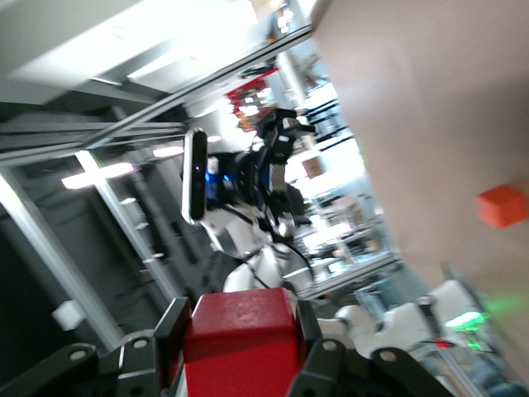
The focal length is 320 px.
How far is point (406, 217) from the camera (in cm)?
126.2
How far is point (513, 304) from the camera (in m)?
0.725
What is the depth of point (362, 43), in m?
0.909
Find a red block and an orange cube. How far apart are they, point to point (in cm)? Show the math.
Red block: at (240, 339), depth ~ 13.4 cm
Orange cube: at (501, 206), depth ~ 54.5 cm
Gap in the image plane ~ 41.8 cm
Depth gap = 54.5 - 13.4 = 41.1 cm
Straight-line distance = sqrt(gap in the image plane**2 + depth gap**2) = sqrt(41.8**2 + 41.1**2) = 58.6 cm
